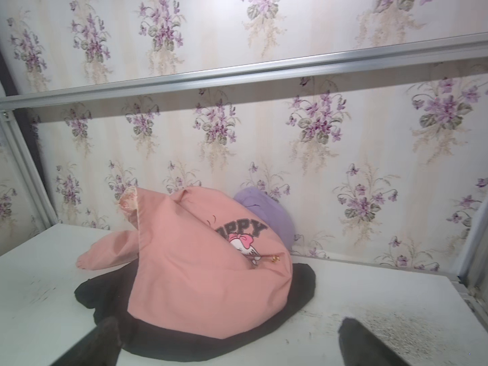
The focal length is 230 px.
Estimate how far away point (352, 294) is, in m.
0.436
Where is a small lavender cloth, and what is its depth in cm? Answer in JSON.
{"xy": [257, 202], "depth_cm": 55.8}
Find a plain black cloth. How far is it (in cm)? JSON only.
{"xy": [102, 293], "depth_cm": 46.1}
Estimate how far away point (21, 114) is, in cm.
72.4
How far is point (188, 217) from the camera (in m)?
0.470
